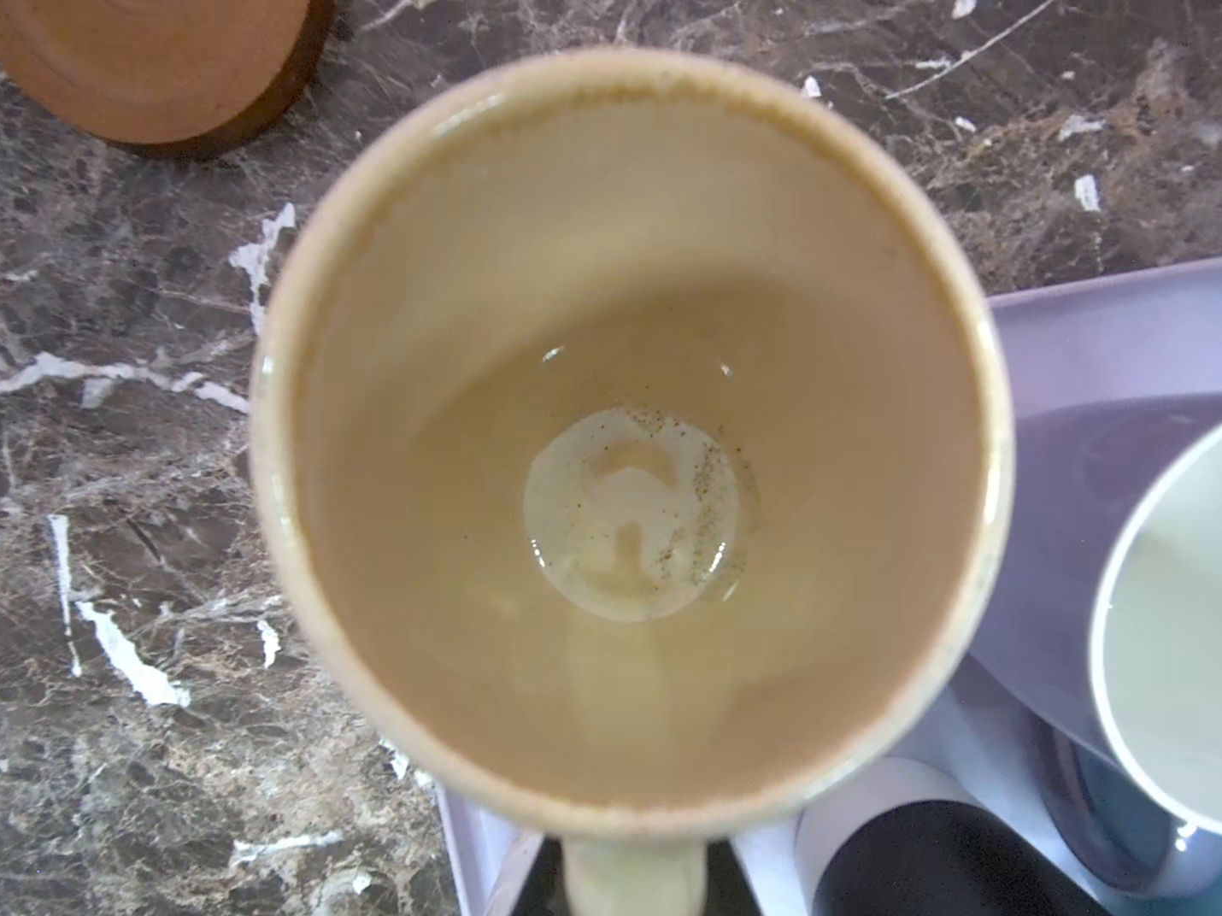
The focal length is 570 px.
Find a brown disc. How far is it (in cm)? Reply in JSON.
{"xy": [170, 76], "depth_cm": 17.4}
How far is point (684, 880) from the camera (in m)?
0.07
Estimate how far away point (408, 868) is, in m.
0.22
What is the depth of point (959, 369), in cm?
6.6
